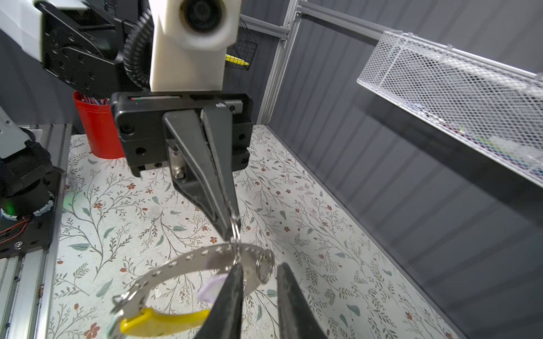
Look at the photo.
For the next grasp on the yellow segment located at (153, 324), shift left or shift right?
(a) right
(b) left
(b)
In the gripper's frame of reference, is the yellow segment located at (153, 324) up or down from the jaws' axis, and how much?
(a) 0.03 metres down
(b) 0.03 metres up
(a)
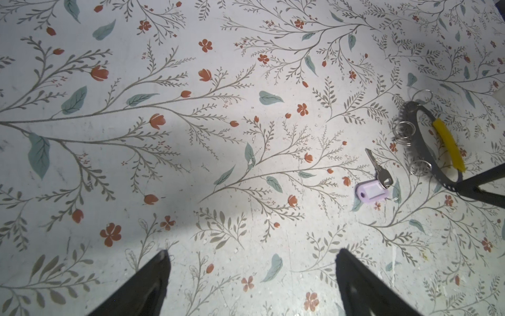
For the next grasp on the lilac-tagged key, shift left or shift right?
(a) left
(b) right
(b)
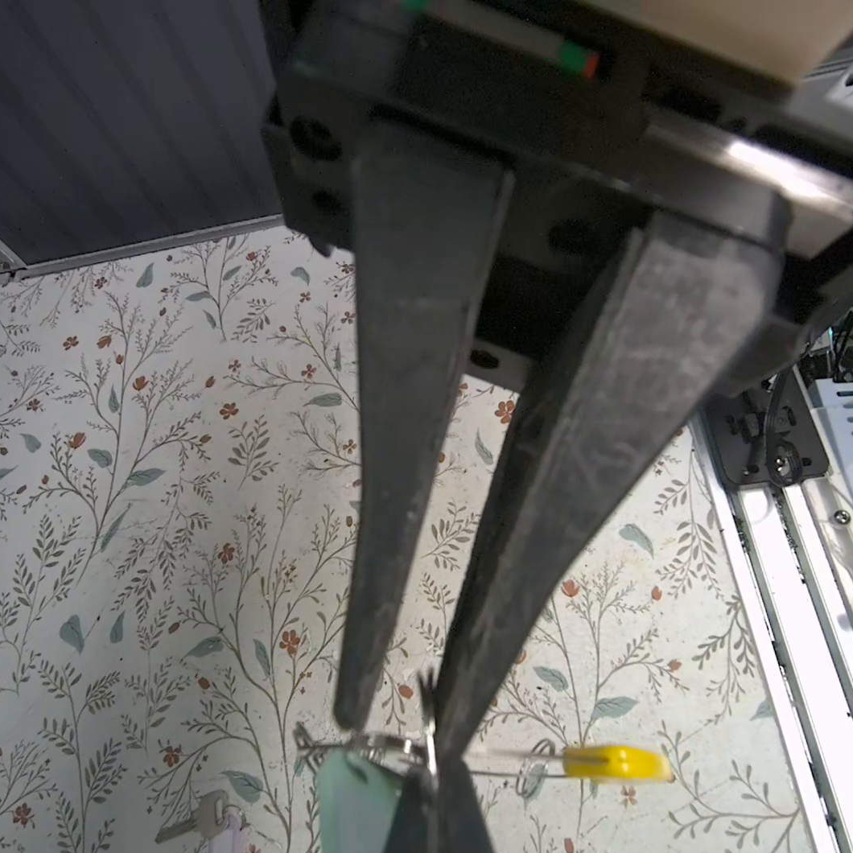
For the next grasp on the lilac-tagged key, shift left or shift right?
(a) right
(b) left
(b)
